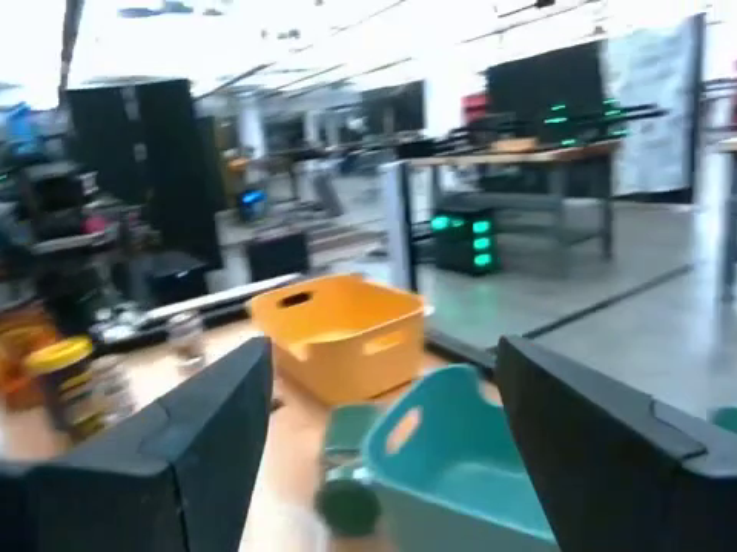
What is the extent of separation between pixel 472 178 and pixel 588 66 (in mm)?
1136

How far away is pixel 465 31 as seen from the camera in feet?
13.915

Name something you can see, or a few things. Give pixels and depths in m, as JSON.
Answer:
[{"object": "teal bin", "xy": [444, 445], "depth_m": 0.382}]

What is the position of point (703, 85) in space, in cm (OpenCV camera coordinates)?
(269.6, -154.1, 413.2)

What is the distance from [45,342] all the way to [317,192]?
4085mm

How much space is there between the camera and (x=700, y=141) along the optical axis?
423.6 centimetres

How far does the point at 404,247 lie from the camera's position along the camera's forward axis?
124.60 inches

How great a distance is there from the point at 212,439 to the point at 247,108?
4599 mm

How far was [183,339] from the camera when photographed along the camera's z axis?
2.059ft

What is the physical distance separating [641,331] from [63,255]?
2582 millimetres

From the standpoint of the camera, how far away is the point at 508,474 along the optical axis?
0.371m

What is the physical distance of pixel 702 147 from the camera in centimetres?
424.1

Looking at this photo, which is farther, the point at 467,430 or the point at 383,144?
the point at 383,144

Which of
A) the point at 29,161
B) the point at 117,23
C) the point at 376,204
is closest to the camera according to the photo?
the point at 29,161

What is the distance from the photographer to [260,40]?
4.193 meters

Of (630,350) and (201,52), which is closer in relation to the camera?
(630,350)

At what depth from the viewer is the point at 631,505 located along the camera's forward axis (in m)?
0.067

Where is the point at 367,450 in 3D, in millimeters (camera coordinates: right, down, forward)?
(-1, 104, 297)
